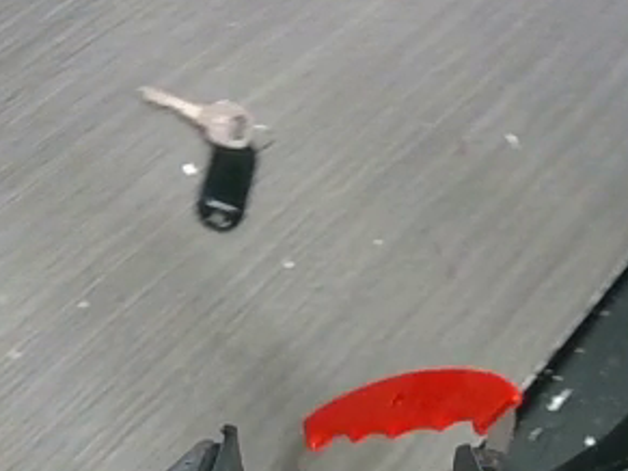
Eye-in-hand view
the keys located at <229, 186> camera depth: 15.7 in.
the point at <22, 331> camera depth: 13.6 in.
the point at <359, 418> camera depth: 13.3 in.
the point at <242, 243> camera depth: 15.5 in.
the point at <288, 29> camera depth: 17.5 in.
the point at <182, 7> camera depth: 16.7 in.
